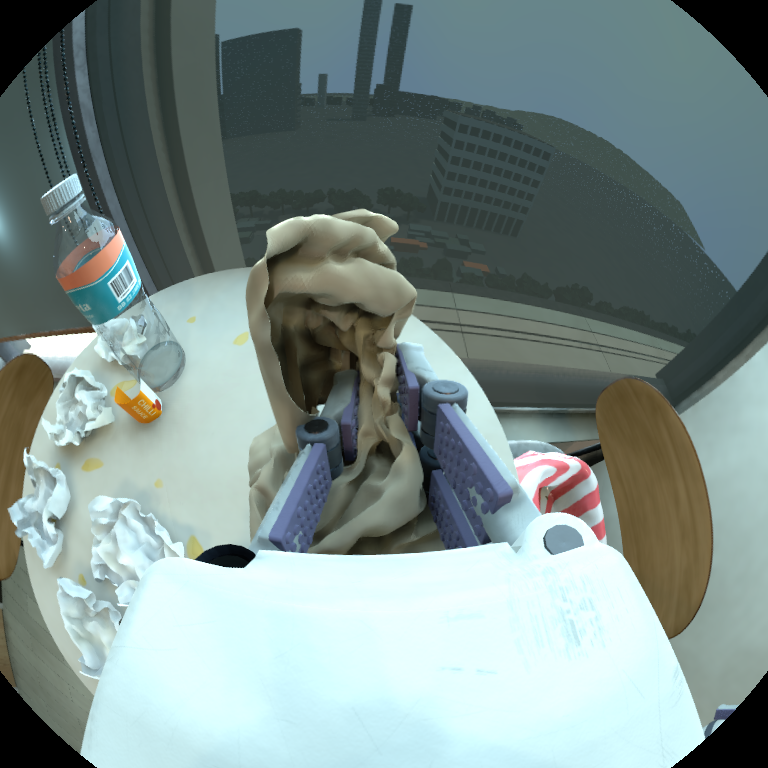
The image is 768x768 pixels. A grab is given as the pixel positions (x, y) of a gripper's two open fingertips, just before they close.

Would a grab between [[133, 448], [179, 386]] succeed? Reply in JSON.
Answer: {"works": false, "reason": "slips"}

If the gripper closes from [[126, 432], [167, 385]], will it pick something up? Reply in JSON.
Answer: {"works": true}

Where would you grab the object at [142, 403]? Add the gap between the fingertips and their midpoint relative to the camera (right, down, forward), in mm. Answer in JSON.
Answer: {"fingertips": [[128, 437], [173, 391]], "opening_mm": 68, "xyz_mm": [-228, 29, 216]}

